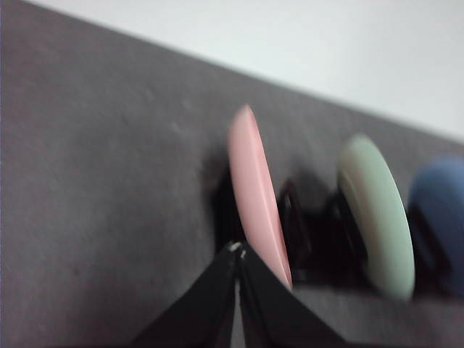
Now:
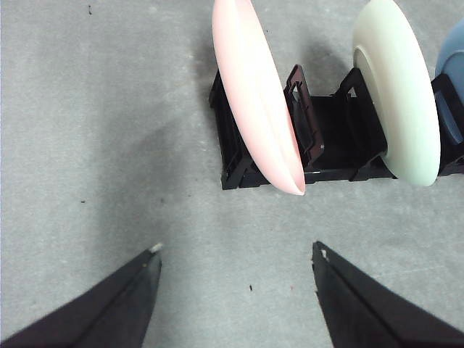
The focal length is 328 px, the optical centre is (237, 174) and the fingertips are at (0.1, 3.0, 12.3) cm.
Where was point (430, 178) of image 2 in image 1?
[406, 287]
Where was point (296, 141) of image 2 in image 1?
[284, 243]
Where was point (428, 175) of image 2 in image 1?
[404, 283]
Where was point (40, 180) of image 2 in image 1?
[42, 246]
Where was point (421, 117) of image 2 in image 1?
[397, 232]
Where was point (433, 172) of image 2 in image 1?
[409, 281]
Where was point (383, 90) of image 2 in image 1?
[363, 206]
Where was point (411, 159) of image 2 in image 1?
[389, 266]
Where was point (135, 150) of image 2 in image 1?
[138, 233]
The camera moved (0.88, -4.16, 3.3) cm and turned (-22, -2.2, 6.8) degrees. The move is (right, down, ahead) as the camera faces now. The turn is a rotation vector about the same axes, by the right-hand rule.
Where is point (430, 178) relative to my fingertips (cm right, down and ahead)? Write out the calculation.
In image 1: (406, 287)
Lens distortion: small
Without the rotation = (406, 287) rotated by (22, 2.2, -6.8) degrees = (419, 137)
Parallax in y = 137 - 178 = -41 px
Pixels from centre = 137 - 174 = -37 px
Depth = (focal length · move down - pixels from centre · move ahead) / parallax = (328 · (-4.16) - (-37) · 3.3) / (-41) = (-1364.48 - (-122.1)) / (-41) = -1242.38 / (-41) = 30.3 cm
Right of the camera ≈ 17.7 cm
Down from the camera ≈ 0.4 cm
From the fingertips = (right, down, depth) - fingertips = (17.7, 0.4, 30.3) - (0.1, 3.0, 12.3) = (17.6, -2.6, 18.0) cm
Is that point where the fingertips would close? no
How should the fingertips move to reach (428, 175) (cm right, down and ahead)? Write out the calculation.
In image 1: (404, 283)
Lens distortion: small
Without the rotation = (404, 283) rotated by (22, 2.2, -6.8) degrees = (417, 134)
Parallax in y = 134 - 175 = -41 px
Pixels from centre = 134 - 174 = -40 px
Depth = (focal length · move down - pixels from centre · move ahead) / parallax = (328 · (-4.16) - (-40) · 3.3) / (-41) = (-1364.48 - (-132)) / (-41) = -1232.48 / (-41) = 30.1 cm
Right of the camera ≈ 17.4 cm
Down from the camera ≈ 0.1 cm
From the fingertips = (right, down, depth) - fingertips = (17.4, 0.1, 30.1) - (0.1, 3.0, 12.3) = (17.3, -2.9, 17.8) cm
Is that point where the fingertips would close? no
